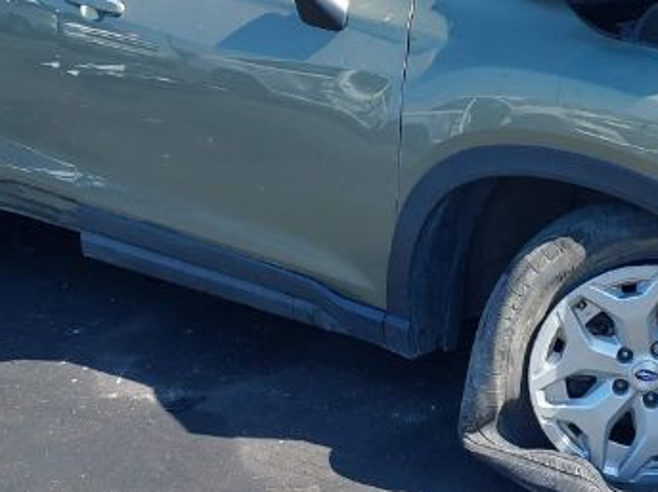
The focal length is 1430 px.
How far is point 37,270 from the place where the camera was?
555 centimetres

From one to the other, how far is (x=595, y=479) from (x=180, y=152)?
1.56m

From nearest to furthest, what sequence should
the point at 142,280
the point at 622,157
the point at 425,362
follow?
the point at 622,157 < the point at 425,362 < the point at 142,280

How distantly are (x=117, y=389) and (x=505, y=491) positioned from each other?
4.50 ft

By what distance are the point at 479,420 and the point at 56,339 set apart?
182cm

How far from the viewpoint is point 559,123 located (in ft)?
11.2

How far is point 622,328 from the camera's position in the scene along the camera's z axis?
348 cm

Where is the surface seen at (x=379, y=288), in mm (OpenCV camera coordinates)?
(139, 114, 3908)

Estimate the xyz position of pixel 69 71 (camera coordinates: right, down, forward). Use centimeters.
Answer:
(-79, -54, 447)

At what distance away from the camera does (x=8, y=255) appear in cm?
571

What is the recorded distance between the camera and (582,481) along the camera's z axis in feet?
11.4

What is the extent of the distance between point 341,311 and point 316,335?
2.54 ft

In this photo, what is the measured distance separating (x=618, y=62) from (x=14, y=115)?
218 cm

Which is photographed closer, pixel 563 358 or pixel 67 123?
pixel 563 358

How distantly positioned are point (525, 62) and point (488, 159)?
0.26m

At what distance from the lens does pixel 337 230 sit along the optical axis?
3.94 metres

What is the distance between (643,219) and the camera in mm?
3447

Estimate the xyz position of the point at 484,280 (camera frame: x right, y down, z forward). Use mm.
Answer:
(429, 95, 3926)

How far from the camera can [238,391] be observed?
4.44 metres

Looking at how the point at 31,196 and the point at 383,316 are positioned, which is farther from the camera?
the point at 31,196

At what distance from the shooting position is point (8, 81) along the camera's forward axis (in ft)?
15.4

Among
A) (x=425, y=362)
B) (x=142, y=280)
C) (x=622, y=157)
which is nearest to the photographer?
(x=622, y=157)

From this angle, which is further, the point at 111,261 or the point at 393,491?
the point at 111,261
